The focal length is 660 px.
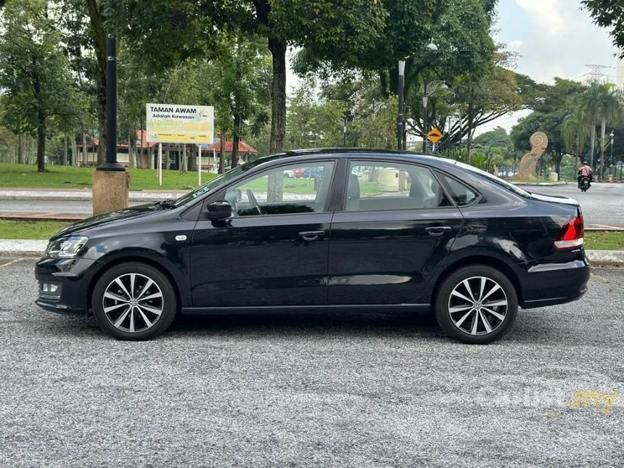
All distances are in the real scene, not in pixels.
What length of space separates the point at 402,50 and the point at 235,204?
64.6ft

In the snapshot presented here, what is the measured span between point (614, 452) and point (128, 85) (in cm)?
3432

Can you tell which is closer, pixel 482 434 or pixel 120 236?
pixel 482 434

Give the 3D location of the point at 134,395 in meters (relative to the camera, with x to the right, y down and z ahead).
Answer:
(-1.14, 1.03, 4.21)

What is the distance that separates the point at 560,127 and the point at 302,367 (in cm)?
8022

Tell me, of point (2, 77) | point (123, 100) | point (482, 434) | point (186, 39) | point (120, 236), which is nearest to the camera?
point (482, 434)

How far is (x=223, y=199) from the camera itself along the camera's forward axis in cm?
548

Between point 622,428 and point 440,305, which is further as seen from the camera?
point 440,305

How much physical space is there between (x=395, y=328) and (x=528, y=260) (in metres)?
1.38

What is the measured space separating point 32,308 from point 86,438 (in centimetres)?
344

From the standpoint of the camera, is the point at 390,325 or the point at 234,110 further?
the point at 234,110

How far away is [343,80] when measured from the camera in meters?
30.1

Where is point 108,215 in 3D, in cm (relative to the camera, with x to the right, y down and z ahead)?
(-184, -17, 594)

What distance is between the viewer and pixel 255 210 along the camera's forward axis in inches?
216

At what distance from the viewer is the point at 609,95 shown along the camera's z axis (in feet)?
250

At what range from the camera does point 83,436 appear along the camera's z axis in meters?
3.57

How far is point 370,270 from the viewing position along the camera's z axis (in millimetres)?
5422

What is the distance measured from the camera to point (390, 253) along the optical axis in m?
5.41

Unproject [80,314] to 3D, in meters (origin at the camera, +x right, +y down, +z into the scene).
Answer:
(-1.92, 0.67, 5.45)

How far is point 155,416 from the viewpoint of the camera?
12.7 ft

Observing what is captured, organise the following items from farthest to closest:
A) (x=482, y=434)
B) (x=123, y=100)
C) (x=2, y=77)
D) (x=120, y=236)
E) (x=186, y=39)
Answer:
(x=123, y=100)
(x=2, y=77)
(x=186, y=39)
(x=120, y=236)
(x=482, y=434)

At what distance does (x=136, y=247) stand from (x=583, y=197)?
26.0m

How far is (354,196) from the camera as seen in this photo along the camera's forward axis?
5.51 metres
